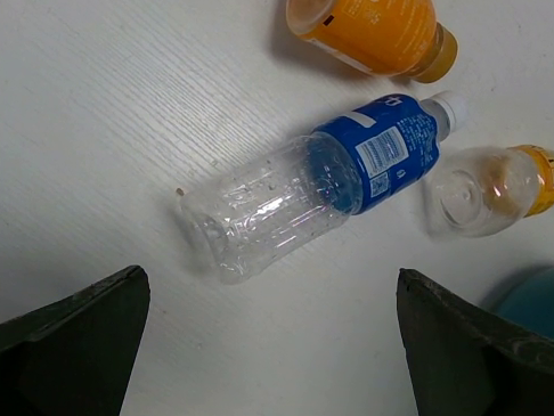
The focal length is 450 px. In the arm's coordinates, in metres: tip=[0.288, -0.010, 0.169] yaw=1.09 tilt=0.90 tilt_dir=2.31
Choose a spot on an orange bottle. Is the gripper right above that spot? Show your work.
Orange bottle: at (369, 13)
Spot straight below the gripper: (184, 240)
Error right in the image ≈ 0.092 m
Error up in the image ≈ 0.134 m
Image right, in the arm's axes = (cos(yaw), sin(yaw)) = (cos(1.09), sin(1.09)) = (0.462, 0.887)
Image up, in the arm's axes = (-sin(yaw), cos(yaw)) = (-0.887, 0.462)
Move = error right · image right + error up · image up = 0.092 · (0.462, 0.887) + 0.134 · (-0.887, 0.462) = (-0.076, 0.144) m
Target = tip + move = (0.288, -0.010) + (-0.076, 0.144) = (0.212, 0.134) m
Distance to move = √((-0.076)² + 0.144²) = 0.163 m
Lined up (within 0.02 m)? 0.163 ≥ 0.02, so no
